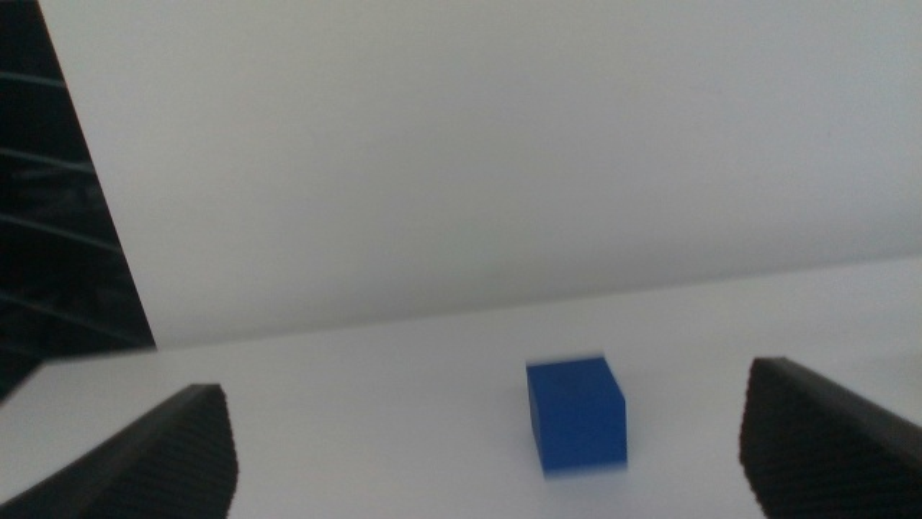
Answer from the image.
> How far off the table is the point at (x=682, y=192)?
About 7.3 centimetres
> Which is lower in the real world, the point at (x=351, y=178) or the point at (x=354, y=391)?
The point at (x=354, y=391)
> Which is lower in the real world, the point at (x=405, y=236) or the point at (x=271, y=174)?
The point at (x=405, y=236)
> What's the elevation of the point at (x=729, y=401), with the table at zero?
About 0.0 centimetres
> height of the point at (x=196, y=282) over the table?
About 4.7 centimetres
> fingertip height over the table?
About 20.8 centimetres
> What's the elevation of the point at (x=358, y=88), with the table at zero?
About 20.6 centimetres
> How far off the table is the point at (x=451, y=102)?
About 18.4 centimetres
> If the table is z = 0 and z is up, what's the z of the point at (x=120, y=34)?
About 27.2 centimetres
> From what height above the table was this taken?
About 28.2 centimetres
